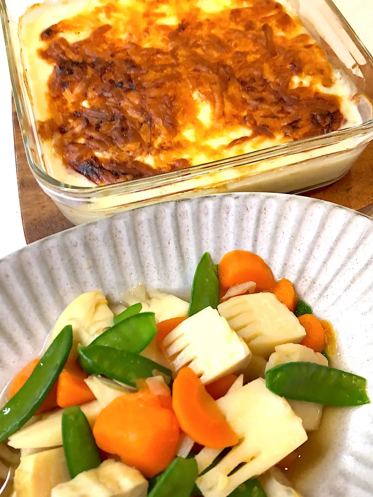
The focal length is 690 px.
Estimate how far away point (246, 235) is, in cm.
36.7
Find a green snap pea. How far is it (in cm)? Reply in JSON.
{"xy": [317, 384], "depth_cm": 31.8}
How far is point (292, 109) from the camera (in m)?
0.417
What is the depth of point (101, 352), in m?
0.316
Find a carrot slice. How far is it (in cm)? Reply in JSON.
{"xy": [138, 431], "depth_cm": 29.4}
